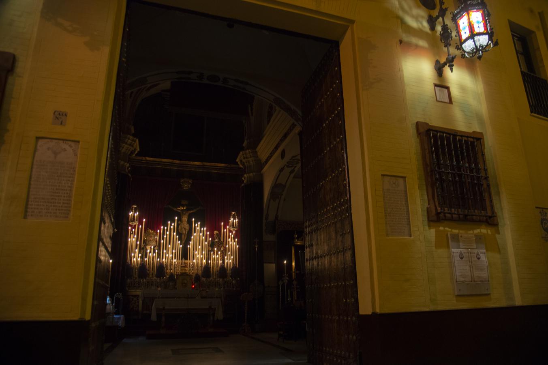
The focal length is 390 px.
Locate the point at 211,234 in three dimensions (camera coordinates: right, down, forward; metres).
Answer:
(-2.16, 1.78, 13.34)

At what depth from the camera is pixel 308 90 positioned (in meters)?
6.03

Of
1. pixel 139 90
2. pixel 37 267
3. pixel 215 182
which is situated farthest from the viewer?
pixel 215 182

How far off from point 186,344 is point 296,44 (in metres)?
6.22

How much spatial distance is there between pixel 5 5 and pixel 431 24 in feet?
16.7

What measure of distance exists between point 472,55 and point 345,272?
10.3ft

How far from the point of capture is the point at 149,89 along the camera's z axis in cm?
962

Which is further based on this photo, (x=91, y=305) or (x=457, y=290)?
(x=457, y=290)

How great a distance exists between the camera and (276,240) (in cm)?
1212

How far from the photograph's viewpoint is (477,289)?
4.43 m

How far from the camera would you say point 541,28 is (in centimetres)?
677

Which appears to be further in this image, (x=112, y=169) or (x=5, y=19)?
(x=112, y=169)

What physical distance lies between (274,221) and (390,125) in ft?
26.0

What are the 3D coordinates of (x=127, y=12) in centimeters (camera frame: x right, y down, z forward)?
(-164, -191, 434)

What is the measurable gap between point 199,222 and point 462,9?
9569mm

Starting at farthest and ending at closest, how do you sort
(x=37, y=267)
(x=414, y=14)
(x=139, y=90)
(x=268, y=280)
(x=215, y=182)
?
(x=215, y=182), (x=268, y=280), (x=139, y=90), (x=414, y=14), (x=37, y=267)

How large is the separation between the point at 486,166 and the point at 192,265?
9.18 m

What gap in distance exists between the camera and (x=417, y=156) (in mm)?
4730

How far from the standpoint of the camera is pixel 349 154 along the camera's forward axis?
15.4 ft

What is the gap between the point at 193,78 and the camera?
24.4 feet

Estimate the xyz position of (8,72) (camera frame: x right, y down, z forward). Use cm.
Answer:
(-246, -102, 359)

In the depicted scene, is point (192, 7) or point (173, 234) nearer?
point (192, 7)

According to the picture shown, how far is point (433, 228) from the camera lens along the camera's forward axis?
450 centimetres
